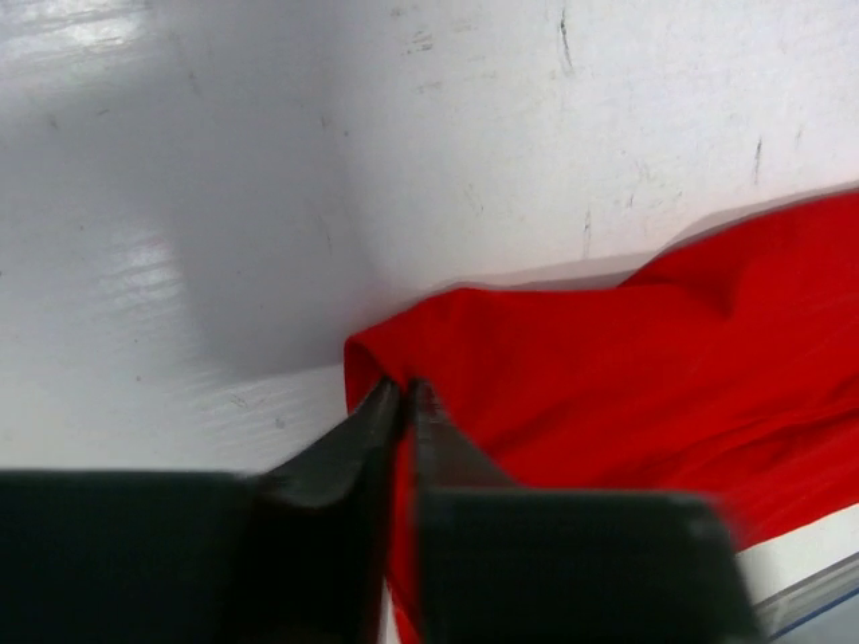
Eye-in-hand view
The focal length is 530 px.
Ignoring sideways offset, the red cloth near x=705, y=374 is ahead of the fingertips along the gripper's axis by 4 cm.
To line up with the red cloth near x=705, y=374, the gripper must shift right.
